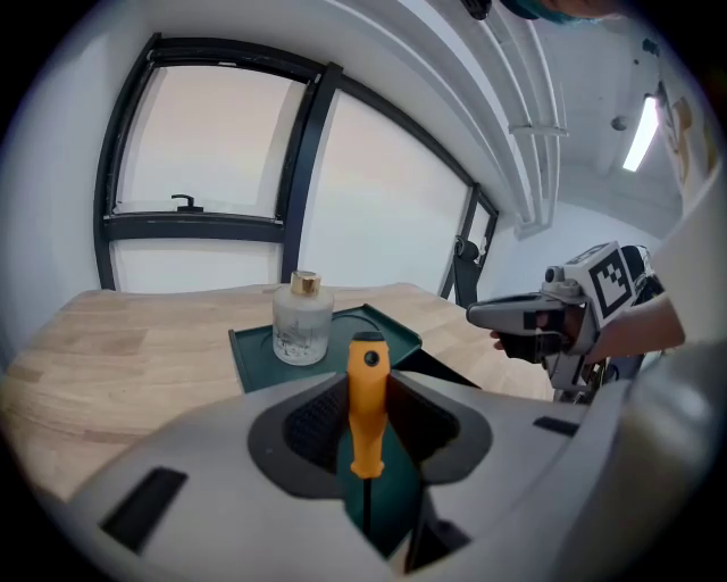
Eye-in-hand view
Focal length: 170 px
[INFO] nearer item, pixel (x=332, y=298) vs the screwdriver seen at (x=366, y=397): screwdriver seen at (x=366, y=397)
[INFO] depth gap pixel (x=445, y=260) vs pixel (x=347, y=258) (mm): 641
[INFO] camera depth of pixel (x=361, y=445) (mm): 99
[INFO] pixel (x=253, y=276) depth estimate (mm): 725
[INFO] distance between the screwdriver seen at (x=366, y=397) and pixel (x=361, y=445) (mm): 43
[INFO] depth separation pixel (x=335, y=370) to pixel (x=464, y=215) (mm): 1337
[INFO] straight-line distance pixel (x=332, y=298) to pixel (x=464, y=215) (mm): 1858
